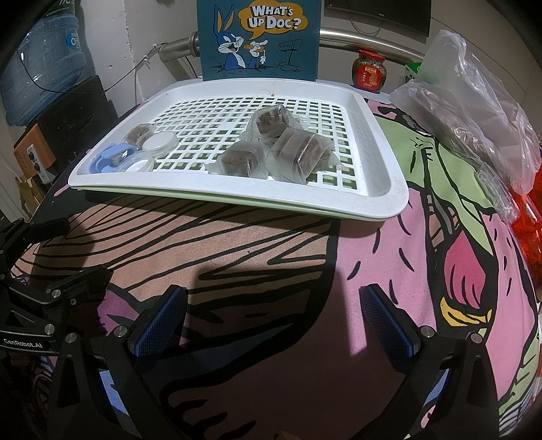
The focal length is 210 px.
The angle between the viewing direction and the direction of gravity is 38°.
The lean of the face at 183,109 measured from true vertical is 89°.
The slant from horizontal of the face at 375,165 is 77°.
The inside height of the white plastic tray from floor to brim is 3 centimetres.
